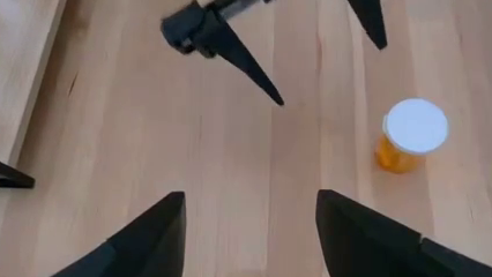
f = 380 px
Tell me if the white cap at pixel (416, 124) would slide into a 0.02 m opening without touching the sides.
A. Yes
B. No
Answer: B. No
